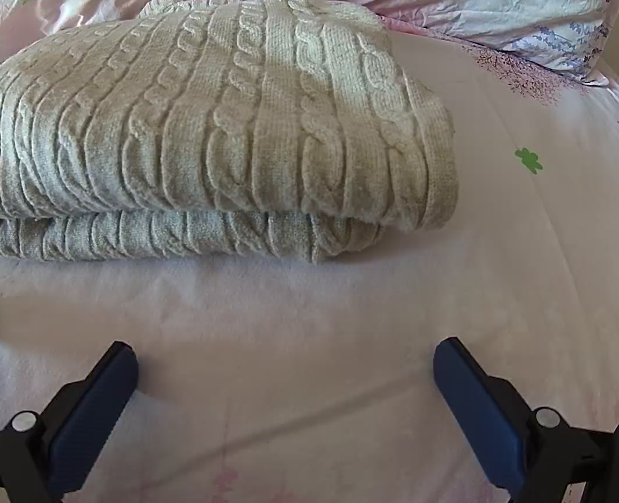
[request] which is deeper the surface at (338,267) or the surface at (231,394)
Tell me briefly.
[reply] Probably the surface at (338,267).
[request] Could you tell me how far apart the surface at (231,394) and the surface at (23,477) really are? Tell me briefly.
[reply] Estimated: 6.7 cm.
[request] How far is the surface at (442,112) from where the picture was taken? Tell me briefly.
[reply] Maybe 11.2 cm.
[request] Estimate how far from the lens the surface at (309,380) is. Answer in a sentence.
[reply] It's 10.5 cm away.
